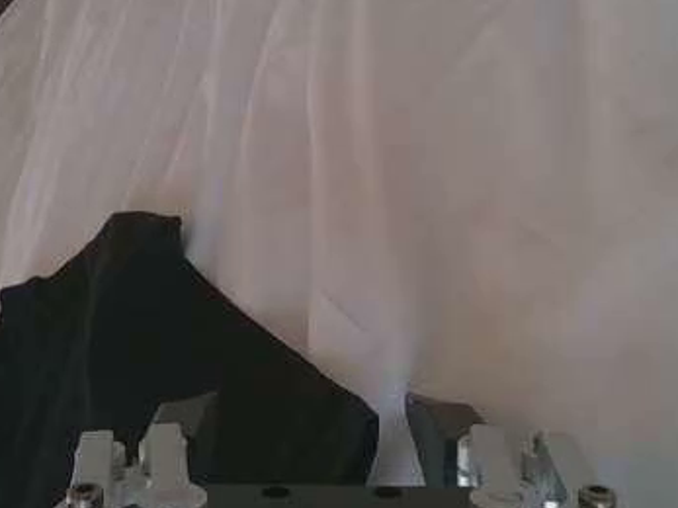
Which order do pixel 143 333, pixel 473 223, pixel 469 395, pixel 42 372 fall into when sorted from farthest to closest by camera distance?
1. pixel 42 372
2. pixel 143 333
3. pixel 473 223
4. pixel 469 395

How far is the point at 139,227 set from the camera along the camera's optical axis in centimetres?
38.9

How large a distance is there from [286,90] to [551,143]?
167mm

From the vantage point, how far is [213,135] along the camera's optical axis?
404 millimetres

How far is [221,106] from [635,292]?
0.28 metres

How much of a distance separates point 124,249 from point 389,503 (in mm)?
285

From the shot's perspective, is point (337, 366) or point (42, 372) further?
point (42, 372)

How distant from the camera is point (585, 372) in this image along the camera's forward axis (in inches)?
7.13

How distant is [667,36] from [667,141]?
0.111ft

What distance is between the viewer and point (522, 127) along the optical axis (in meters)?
0.23

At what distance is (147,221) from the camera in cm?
39.0

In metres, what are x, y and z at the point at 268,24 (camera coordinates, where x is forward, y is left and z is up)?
(0.410, 0.038, 0.124)

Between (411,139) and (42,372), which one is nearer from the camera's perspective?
(411,139)

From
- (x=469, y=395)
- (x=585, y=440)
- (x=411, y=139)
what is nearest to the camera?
(x=585, y=440)

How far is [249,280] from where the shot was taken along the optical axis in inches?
12.21

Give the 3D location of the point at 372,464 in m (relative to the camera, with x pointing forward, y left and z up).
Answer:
(0.218, -0.009, -0.059)

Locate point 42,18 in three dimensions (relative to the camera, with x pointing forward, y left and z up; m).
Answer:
(1.027, 0.413, 0.327)

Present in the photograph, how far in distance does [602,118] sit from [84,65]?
56.6cm

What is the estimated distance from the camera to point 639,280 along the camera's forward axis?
18.1 centimetres

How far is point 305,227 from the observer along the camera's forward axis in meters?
0.29

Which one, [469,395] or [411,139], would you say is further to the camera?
[411,139]

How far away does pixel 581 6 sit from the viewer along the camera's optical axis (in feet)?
0.77

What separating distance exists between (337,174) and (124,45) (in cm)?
38.3
